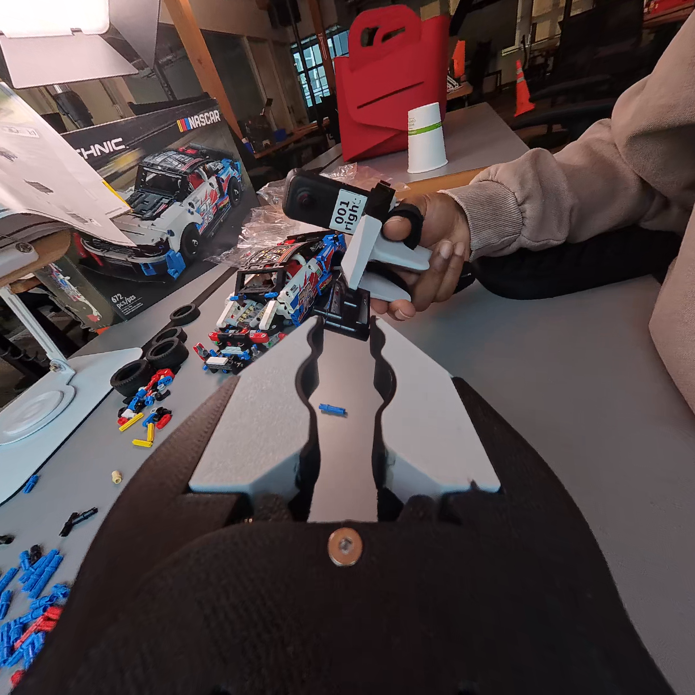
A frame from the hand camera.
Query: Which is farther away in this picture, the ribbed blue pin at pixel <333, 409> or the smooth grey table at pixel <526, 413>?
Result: Probably the ribbed blue pin.
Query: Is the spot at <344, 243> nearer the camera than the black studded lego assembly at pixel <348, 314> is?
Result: no
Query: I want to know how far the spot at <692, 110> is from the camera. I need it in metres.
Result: About 0.216 metres from the camera.
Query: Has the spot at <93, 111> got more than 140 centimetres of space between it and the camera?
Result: yes
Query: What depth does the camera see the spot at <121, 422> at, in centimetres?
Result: 30.5 centimetres from the camera.
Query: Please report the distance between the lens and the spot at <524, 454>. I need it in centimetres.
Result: Somewhere near 7.1 centimetres.
